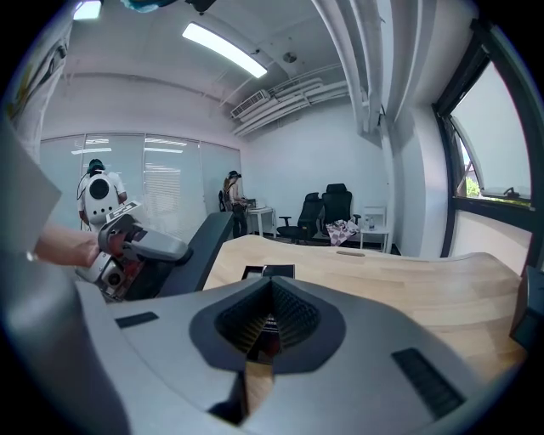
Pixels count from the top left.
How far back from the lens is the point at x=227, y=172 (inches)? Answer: Somewhere near 118 in.
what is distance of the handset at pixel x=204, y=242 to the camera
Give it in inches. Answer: The camera is 6 in from the handset at pixel x=204, y=242.
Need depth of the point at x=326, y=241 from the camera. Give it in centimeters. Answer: The point at x=326, y=241 sits about 238 cm away.
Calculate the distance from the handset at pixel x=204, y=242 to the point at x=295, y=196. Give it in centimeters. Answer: Just about 265 cm.
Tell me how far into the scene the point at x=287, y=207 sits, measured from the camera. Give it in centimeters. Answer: 284 cm or so.
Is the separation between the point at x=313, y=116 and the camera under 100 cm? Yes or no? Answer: No.
